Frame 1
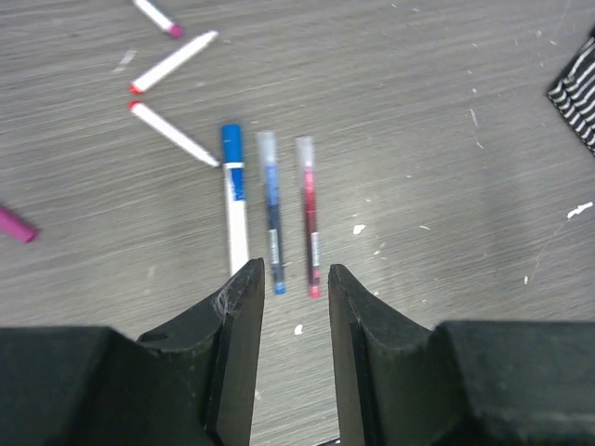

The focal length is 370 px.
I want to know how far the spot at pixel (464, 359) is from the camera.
3.8 centimeters

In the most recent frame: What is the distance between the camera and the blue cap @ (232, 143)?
29.6 centimeters

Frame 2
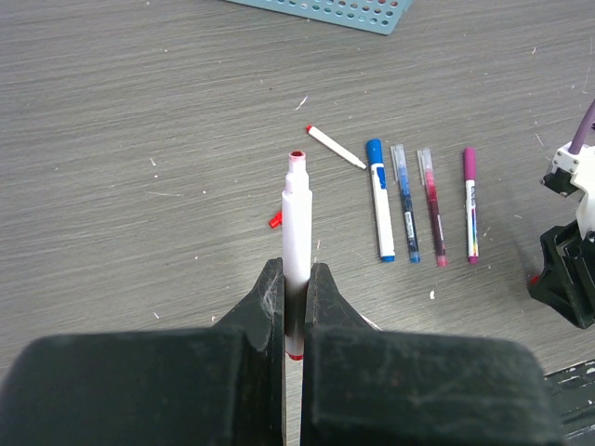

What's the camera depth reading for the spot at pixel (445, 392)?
3.2 centimeters

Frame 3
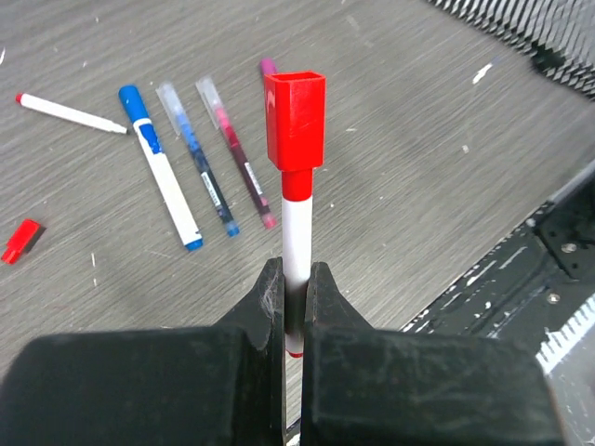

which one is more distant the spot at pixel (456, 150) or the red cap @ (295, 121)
the spot at pixel (456, 150)

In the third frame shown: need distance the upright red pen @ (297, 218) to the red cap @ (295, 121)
2.9 centimeters

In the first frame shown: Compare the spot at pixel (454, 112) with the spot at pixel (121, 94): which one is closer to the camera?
the spot at pixel (121, 94)

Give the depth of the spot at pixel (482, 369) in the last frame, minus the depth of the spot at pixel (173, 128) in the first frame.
-26.1 centimeters

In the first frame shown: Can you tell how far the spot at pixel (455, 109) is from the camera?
33.8 centimeters

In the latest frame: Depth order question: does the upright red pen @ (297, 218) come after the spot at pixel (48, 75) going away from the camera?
no

